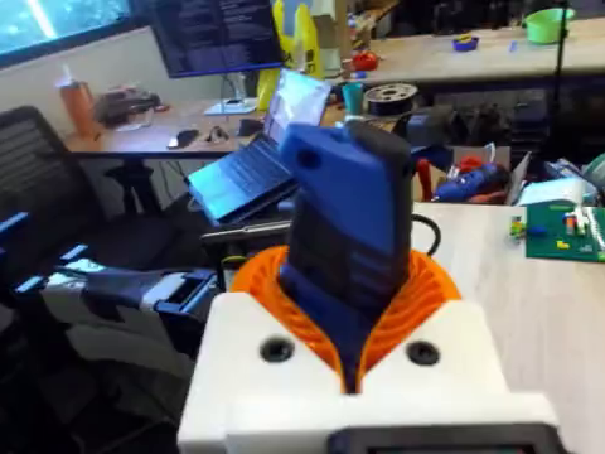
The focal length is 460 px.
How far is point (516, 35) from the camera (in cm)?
248.2
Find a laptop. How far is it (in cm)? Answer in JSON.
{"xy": [245, 182], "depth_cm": 116.7}
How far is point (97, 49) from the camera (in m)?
2.46
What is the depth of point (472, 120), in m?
2.90
